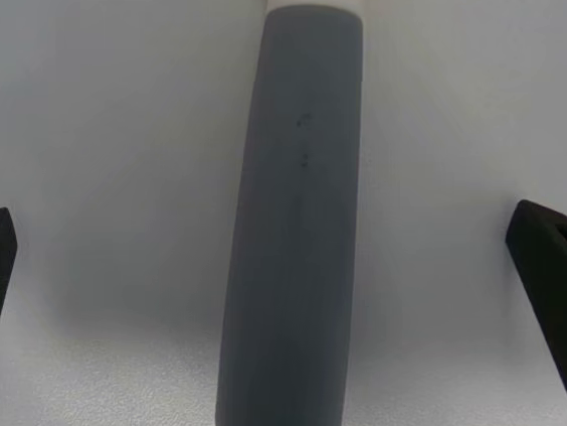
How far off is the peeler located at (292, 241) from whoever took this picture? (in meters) 0.115
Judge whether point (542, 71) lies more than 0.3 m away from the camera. No
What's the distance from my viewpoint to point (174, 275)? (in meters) 0.135
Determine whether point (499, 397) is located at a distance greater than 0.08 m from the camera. Yes
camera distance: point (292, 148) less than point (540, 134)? Yes
